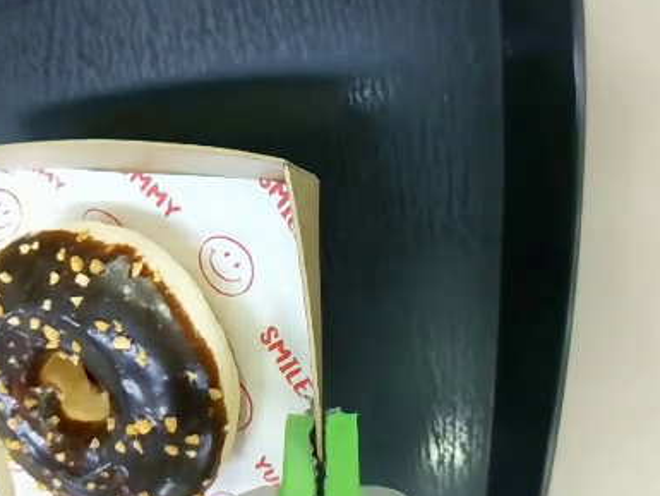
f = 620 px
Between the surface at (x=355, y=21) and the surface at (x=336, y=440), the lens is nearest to the surface at (x=336, y=440).
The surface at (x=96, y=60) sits 19 centimetres from the camera.
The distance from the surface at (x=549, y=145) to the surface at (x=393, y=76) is 5 centimetres.
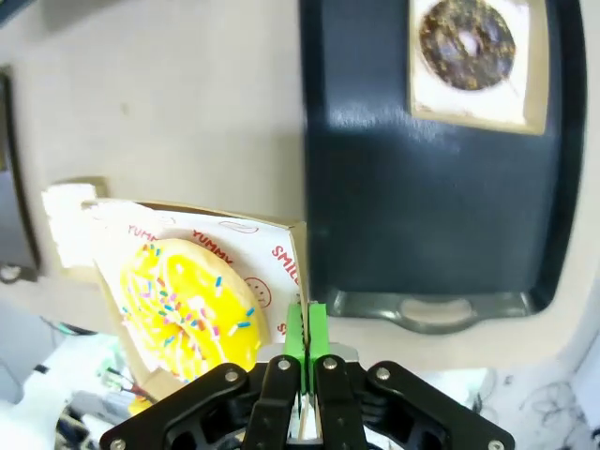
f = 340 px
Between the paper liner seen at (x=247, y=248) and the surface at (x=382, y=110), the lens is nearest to the paper liner seen at (x=247, y=248).
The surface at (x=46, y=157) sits 39 centimetres from the camera.
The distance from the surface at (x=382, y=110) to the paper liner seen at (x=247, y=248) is 23 centimetres.
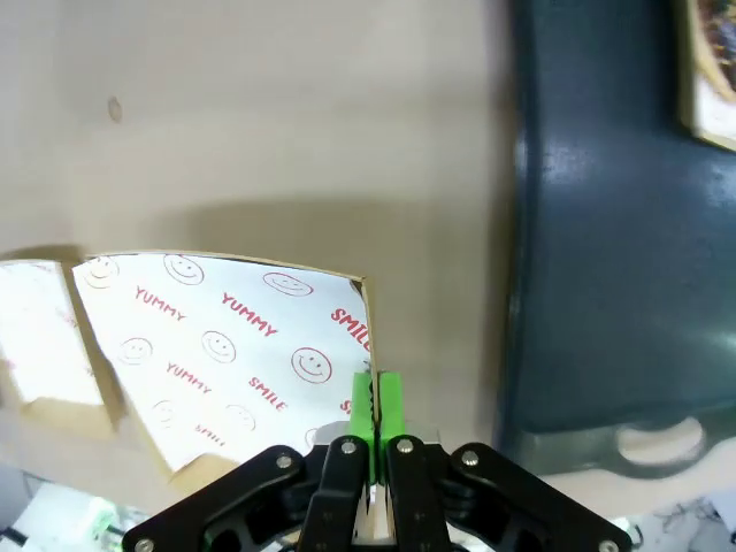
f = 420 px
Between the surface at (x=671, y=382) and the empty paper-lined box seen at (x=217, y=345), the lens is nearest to the empty paper-lined box seen at (x=217, y=345).
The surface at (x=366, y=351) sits 14 centimetres from the camera.
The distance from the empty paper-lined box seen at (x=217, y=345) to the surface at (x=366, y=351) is 5 centimetres.
